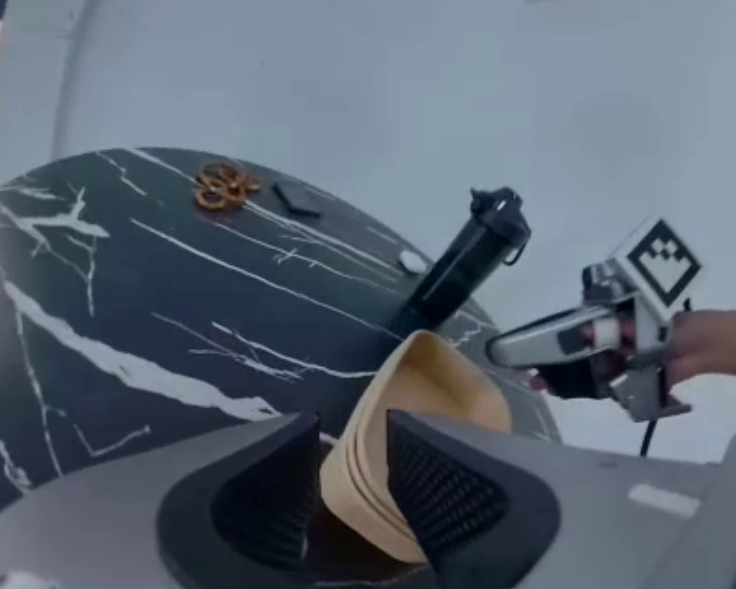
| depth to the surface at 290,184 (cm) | 53.6 |
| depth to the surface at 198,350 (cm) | 18.9 |
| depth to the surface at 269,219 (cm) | 39.4 |
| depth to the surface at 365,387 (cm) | 25.5 |
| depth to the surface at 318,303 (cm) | 31.2 |
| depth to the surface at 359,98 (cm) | 56.7 |
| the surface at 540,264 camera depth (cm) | 71.7 |
